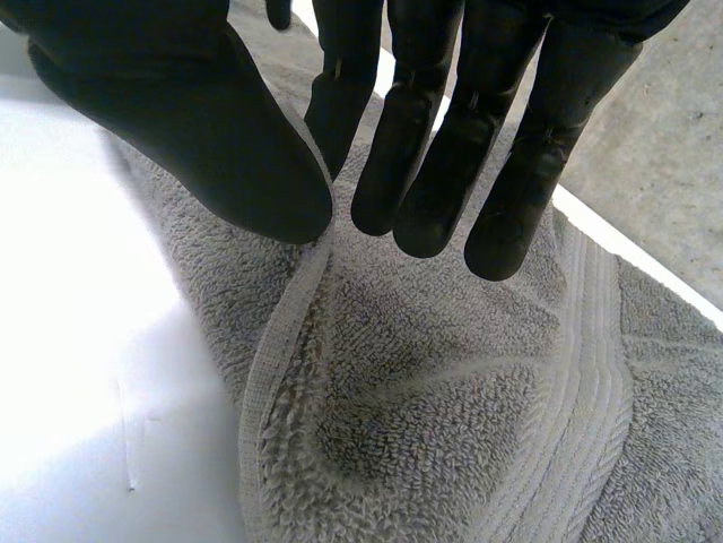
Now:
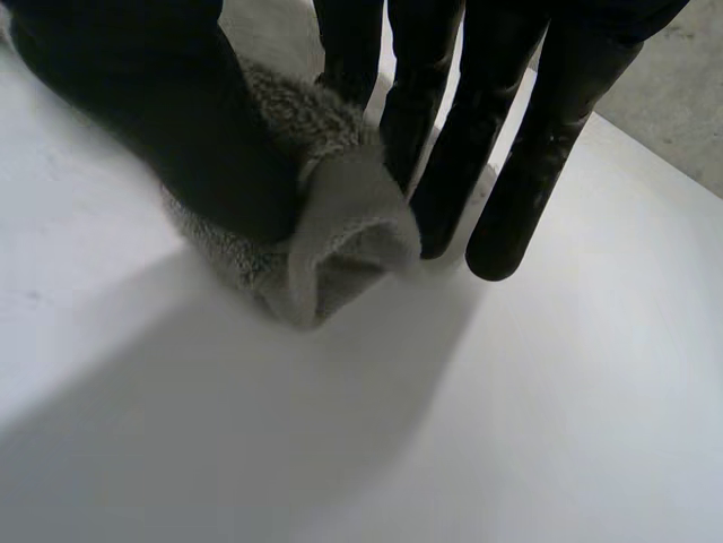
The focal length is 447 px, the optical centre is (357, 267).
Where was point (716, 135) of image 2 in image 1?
out of view
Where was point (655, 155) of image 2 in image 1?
out of view
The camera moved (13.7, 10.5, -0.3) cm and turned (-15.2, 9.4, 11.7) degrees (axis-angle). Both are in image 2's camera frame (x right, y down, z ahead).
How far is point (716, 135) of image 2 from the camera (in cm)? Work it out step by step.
Same point in image 1: out of view, so can't triangulate
Depth ≈ 50.4 cm
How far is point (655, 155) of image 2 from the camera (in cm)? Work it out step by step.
Same point in image 1: out of view, so can't triangulate
Depth ≈ 53.8 cm
